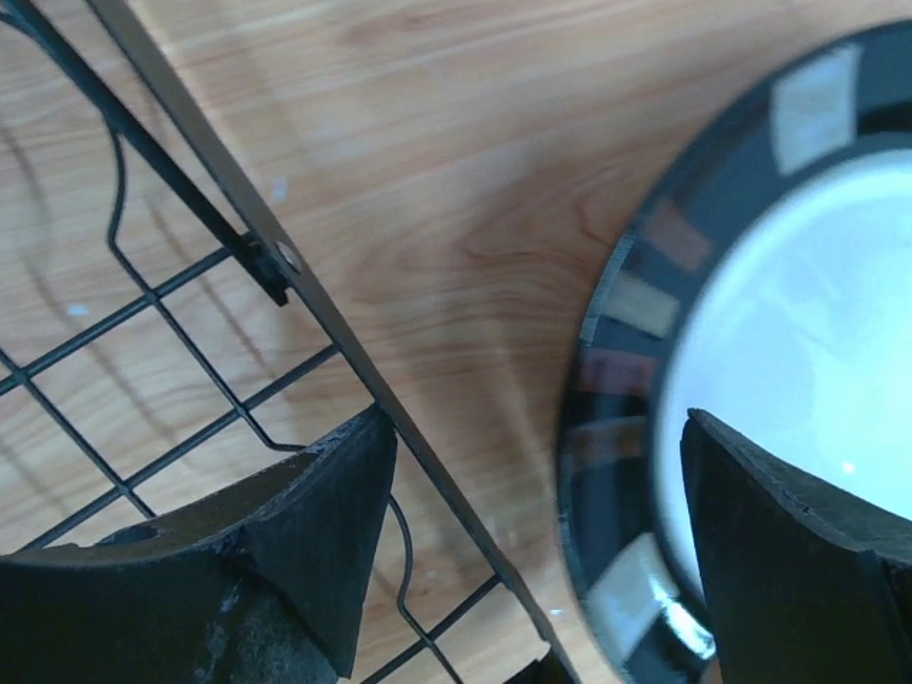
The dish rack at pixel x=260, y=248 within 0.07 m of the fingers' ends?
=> No.
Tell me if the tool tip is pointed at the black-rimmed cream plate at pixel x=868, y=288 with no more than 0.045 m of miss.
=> No.
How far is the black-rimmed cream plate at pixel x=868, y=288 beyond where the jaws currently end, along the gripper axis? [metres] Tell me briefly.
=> Looks like 0.050 m.
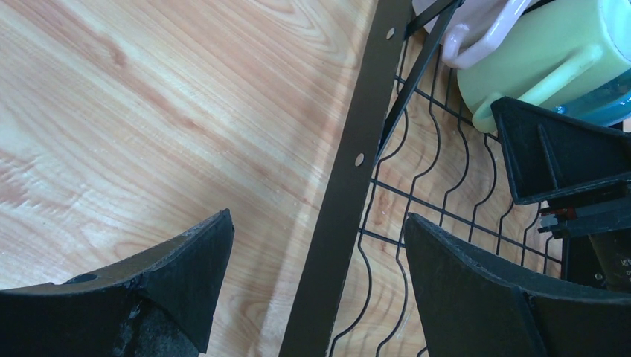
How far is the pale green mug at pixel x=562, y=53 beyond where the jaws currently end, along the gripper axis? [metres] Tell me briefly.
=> Looks like 0.125 m.
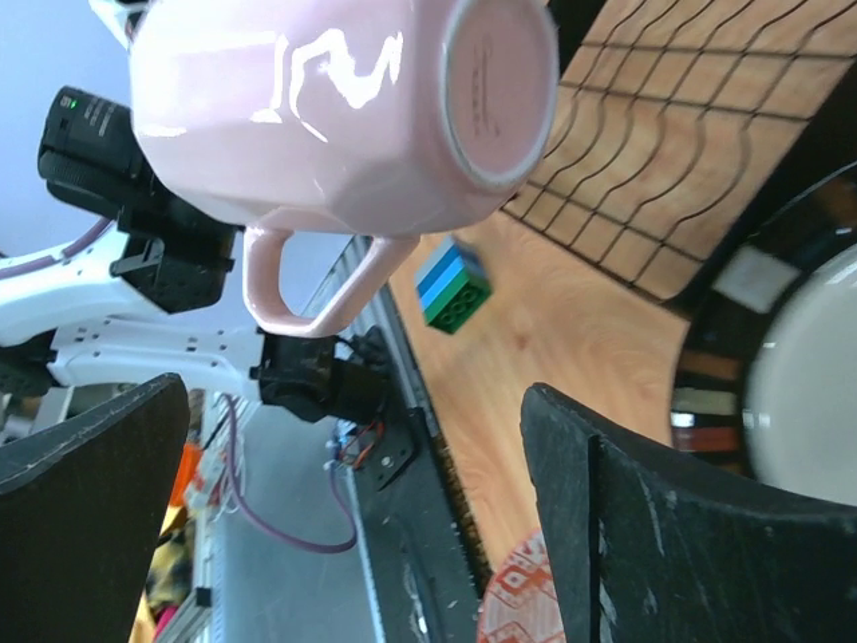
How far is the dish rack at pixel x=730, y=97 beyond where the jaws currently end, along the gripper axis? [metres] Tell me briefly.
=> Looks like 0.285 m.
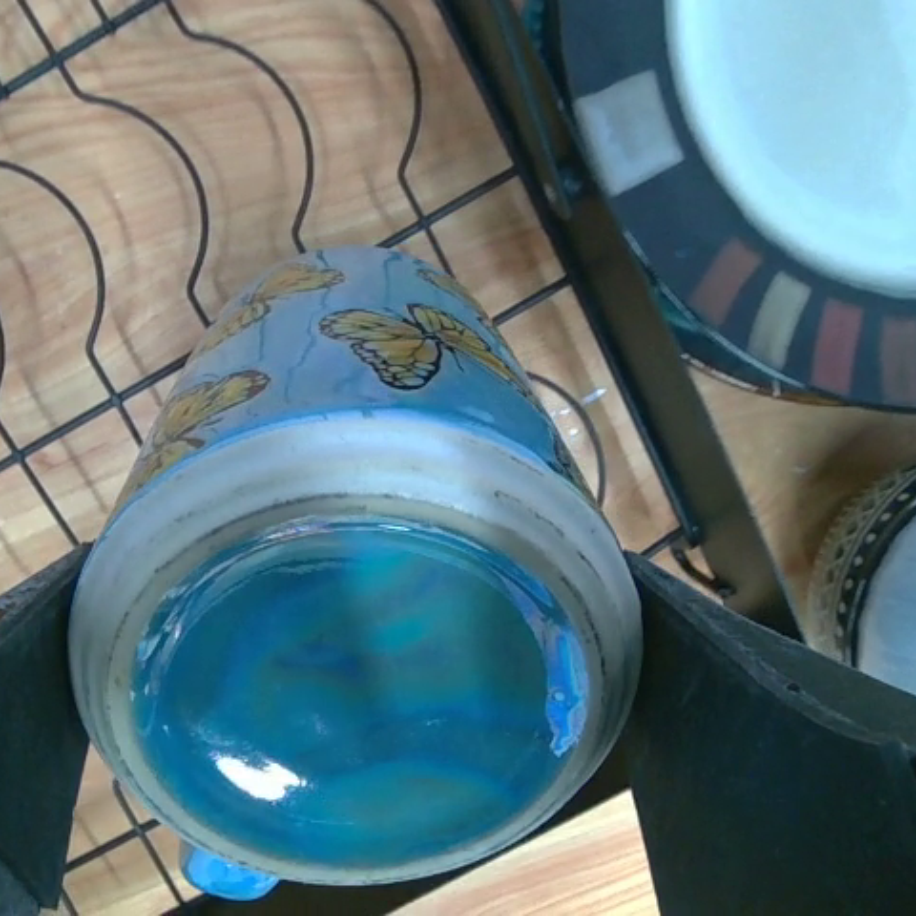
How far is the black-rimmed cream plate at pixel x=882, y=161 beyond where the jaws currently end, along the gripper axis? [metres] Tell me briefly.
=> Looks like 0.129 m.
